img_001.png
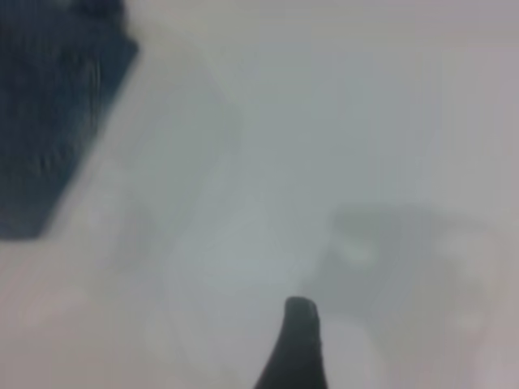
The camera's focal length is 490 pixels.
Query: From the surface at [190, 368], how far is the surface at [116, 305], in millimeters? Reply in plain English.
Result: I get 91 mm.
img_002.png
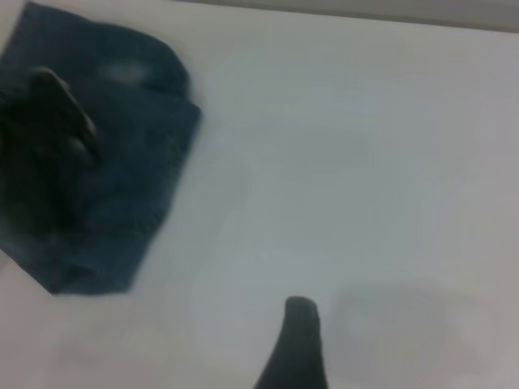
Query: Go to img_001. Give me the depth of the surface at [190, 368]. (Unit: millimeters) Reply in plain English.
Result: That's 455 mm.
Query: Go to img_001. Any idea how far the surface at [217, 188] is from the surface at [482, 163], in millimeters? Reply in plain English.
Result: The distance is about 258 mm.
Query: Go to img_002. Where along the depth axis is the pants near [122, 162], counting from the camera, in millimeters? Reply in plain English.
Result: The depth is 535 mm.
